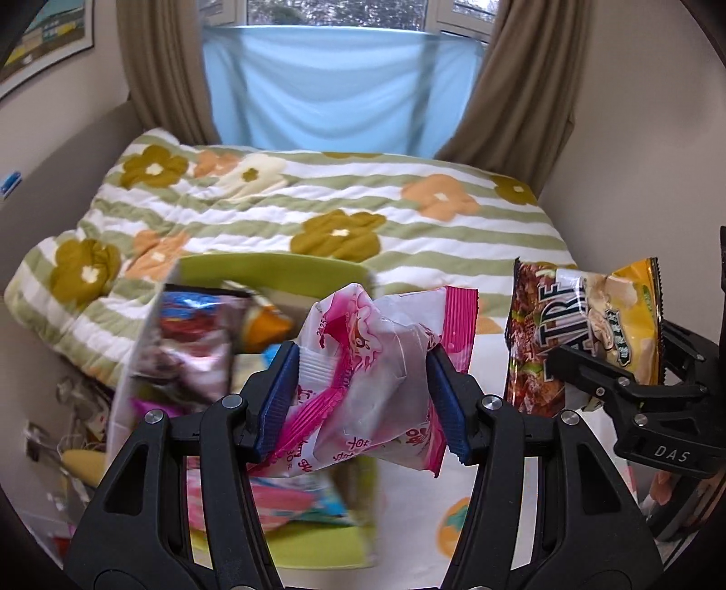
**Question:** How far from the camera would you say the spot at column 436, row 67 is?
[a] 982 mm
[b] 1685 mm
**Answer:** [a]

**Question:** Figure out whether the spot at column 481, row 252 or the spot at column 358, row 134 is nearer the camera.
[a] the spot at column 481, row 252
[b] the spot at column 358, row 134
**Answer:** [a]

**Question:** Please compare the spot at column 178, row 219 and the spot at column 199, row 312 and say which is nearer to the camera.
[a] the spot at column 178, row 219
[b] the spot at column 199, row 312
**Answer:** [b]

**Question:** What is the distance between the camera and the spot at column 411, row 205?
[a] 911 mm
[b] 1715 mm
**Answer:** [a]

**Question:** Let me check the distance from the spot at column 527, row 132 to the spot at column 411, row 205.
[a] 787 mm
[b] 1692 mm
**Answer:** [a]

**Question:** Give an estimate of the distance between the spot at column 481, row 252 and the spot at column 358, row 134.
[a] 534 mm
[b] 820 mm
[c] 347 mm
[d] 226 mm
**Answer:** [b]

